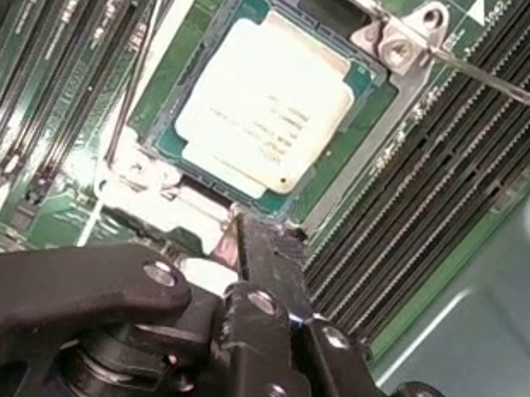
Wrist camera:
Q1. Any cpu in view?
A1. Yes.

